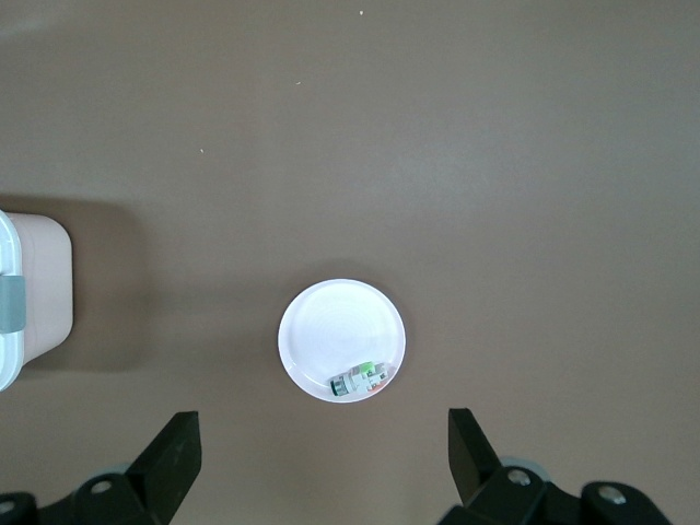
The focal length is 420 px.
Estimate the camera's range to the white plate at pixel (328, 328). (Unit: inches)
About 24.7 inches.
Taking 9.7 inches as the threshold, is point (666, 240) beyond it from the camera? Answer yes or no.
yes
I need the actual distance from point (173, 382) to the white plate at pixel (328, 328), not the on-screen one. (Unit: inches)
Roughly 10.0 inches.
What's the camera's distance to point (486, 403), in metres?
Estimated at 0.639 metres.
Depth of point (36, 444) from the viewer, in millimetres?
655 millimetres.
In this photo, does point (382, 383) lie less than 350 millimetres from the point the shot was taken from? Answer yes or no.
no
